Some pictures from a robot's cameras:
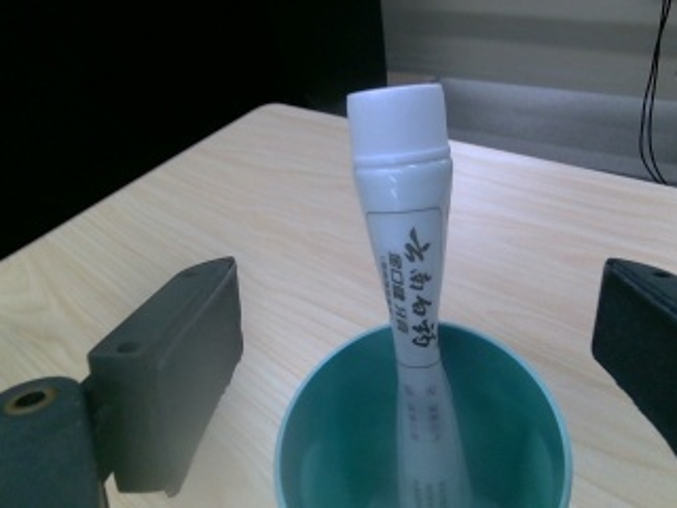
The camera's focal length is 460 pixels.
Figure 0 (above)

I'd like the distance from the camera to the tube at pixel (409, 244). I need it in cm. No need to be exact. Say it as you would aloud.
twelve centimetres

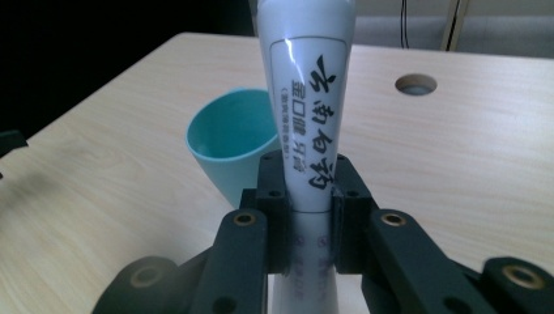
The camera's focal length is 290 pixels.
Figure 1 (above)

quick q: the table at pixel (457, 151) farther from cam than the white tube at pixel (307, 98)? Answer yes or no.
yes

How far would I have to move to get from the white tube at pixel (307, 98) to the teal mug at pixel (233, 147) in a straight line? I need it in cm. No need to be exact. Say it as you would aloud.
twenty-two centimetres

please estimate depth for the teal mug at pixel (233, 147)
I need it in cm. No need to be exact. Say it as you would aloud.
twenty-nine centimetres

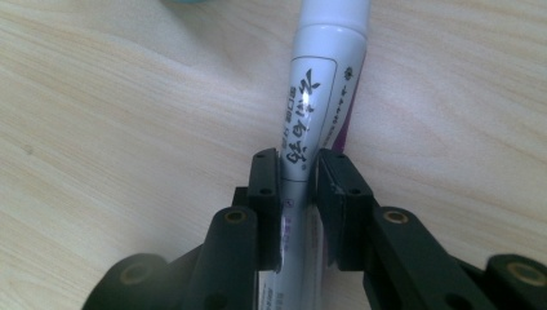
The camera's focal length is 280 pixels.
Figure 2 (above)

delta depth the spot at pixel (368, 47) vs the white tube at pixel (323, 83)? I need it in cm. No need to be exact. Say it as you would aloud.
four centimetres

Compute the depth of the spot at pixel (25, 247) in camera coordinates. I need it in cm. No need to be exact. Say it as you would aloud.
seventeen centimetres

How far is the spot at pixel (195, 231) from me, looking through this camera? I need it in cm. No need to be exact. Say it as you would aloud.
fourteen centimetres

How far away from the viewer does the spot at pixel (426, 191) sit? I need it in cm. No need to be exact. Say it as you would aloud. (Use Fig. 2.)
twelve centimetres

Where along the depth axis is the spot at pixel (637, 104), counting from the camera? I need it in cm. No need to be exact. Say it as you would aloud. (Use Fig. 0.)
one hundred nineteen centimetres

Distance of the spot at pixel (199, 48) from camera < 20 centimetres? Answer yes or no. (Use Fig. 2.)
yes

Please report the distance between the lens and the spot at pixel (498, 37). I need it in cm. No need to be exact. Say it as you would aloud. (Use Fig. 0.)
one hundred thirty-two centimetres

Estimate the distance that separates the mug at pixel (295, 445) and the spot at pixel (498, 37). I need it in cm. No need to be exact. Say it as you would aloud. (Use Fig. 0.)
one hundred forty-five centimetres

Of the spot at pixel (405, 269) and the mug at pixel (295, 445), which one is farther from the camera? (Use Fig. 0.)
the mug at pixel (295, 445)

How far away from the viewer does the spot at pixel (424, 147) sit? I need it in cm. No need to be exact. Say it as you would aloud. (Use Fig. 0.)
eleven centimetres

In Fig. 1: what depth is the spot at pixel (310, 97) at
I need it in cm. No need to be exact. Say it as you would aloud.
seven centimetres

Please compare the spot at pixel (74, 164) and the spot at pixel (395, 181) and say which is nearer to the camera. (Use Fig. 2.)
the spot at pixel (395, 181)

